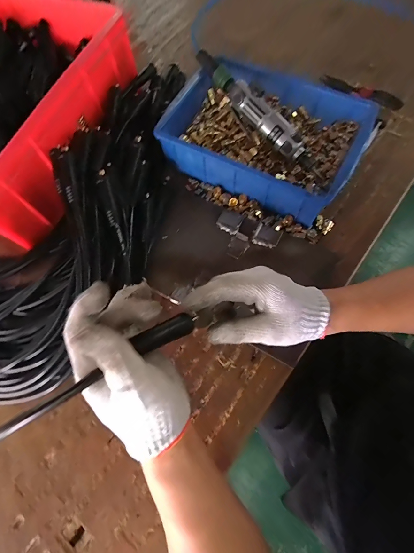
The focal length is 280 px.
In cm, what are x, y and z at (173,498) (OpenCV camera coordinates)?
(-2.9, 19.6, 24.5)

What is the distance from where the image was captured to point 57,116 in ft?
1.334

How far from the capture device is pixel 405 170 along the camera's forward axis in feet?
1.635

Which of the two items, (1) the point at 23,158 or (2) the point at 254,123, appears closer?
(1) the point at 23,158

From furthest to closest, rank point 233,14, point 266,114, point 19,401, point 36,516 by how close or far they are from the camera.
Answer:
1. point 233,14
2. point 266,114
3. point 19,401
4. point 36,516

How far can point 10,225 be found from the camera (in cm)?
39.2

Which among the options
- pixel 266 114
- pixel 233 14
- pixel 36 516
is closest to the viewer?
pixel 36 516

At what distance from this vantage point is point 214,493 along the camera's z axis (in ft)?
0.867

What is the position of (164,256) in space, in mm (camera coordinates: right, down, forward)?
(-67, -32, 437)

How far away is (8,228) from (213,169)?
312 mm

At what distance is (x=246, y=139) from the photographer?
0.474m

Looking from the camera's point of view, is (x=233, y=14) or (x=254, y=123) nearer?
(x=254, y=123)

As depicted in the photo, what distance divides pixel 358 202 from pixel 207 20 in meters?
0.604

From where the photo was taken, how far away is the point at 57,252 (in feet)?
1.486

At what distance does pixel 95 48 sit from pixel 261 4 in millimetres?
445

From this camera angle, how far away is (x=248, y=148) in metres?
0.468

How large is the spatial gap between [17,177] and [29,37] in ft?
1.013

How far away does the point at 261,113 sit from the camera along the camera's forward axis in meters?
0.431

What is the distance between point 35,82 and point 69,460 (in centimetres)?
60.6

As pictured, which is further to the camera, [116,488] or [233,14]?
[233,14]

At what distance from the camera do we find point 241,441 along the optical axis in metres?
0.358

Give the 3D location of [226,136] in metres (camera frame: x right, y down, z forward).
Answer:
(0.034, -0.240, 0.477)

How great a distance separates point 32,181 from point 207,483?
441 mm
